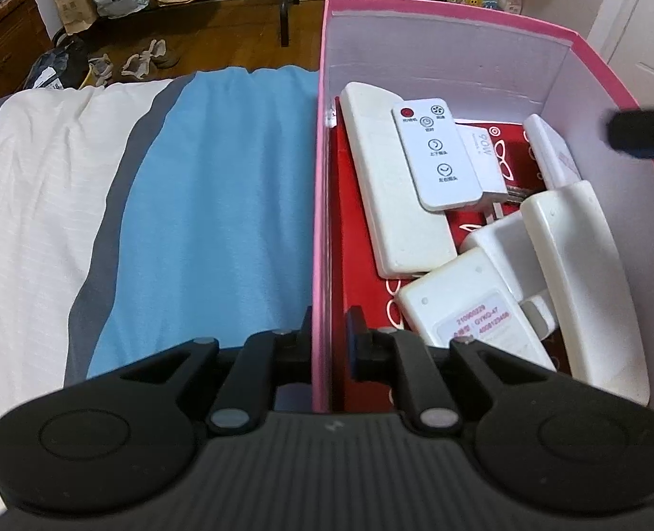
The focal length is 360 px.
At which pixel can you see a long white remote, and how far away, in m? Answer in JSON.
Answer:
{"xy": [395, 190], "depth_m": 0.201}

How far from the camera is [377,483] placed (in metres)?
0.048

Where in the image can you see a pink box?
(322, 205)

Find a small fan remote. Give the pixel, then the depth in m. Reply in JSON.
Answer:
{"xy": [434, 155], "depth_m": 0.213}

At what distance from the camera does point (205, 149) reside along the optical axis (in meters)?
0.278

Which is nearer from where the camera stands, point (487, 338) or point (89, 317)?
point (487, 338)

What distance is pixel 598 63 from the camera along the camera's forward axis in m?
0.177

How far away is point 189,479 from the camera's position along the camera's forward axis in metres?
0.046

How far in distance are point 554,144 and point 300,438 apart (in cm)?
26.2

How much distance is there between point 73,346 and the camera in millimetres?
200

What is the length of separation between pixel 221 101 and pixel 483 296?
0.285 metres

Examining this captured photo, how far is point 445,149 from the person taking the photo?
21.5cm

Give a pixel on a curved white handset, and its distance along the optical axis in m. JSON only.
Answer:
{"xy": [586, 281], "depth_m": 0.148}

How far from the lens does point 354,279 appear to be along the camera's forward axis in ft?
0.632

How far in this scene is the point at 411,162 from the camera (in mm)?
211

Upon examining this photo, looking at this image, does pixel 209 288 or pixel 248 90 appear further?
pixel 248 90

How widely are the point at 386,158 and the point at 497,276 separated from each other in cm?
9.6

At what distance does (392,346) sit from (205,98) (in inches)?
12.33

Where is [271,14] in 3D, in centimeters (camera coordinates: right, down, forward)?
(-23.1, -101.4, 118.3)

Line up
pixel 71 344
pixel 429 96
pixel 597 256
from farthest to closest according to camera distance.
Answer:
pixel 429 96, pixel 71 344, pixel 597 256

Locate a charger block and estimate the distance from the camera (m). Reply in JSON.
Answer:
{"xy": [486, 157], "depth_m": 0.223}

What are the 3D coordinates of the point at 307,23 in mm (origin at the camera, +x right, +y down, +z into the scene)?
(-77, -925, 1147)
